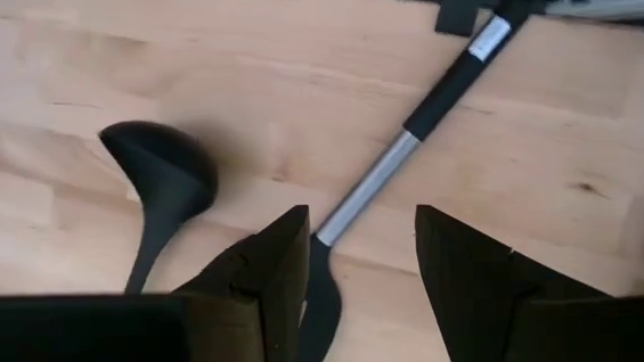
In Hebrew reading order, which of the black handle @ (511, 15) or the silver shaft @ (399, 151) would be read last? the silver shaft
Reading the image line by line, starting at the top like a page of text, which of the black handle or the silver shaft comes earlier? the black handle
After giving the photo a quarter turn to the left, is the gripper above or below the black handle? below
